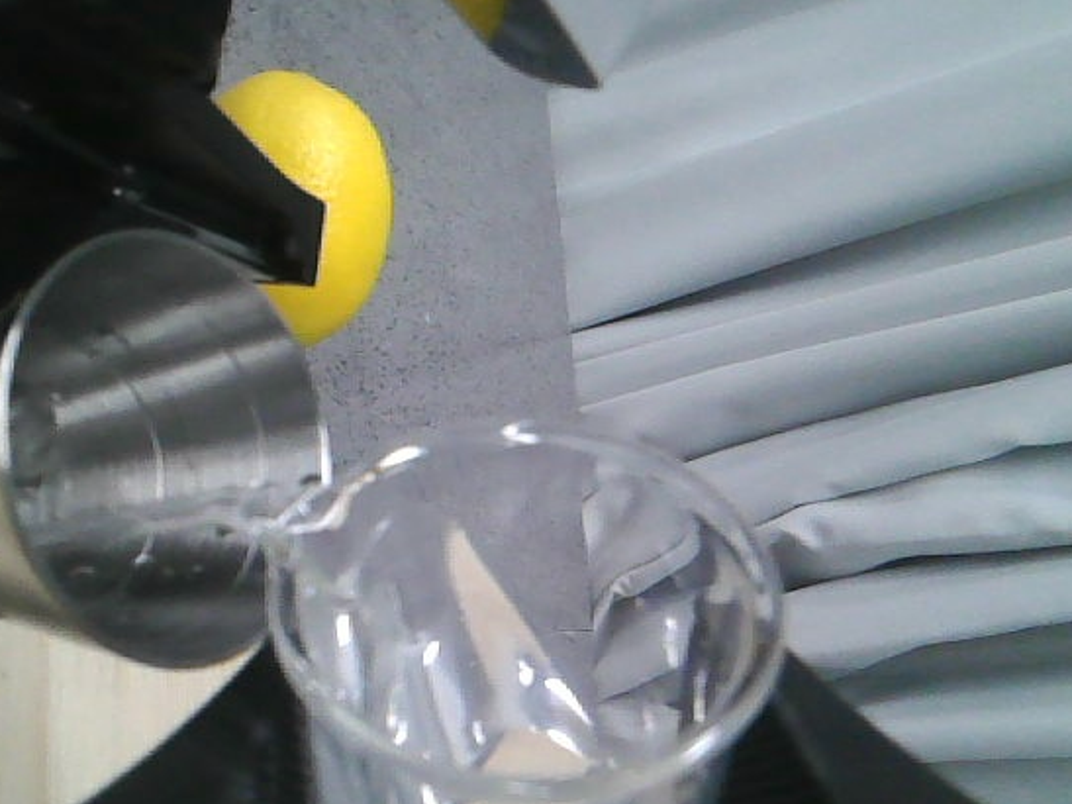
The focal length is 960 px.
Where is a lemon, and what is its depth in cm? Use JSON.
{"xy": [312, 132], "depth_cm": 27.3}
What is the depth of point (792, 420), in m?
0.594
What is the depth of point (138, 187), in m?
0.139
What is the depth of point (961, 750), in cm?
50.5
